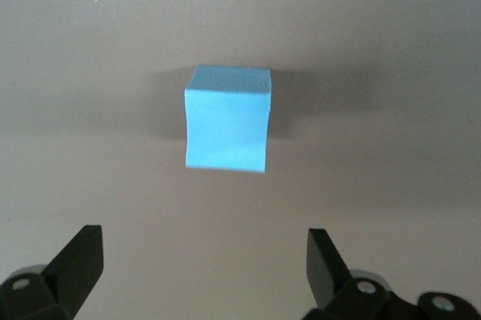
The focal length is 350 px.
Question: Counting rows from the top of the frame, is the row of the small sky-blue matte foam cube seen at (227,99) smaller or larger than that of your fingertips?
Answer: Smaller

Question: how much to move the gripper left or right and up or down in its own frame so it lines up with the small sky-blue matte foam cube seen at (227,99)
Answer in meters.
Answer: Right 0.010 m and up 0.068 m

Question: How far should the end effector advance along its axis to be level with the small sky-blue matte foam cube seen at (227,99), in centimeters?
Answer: 7.5 cm

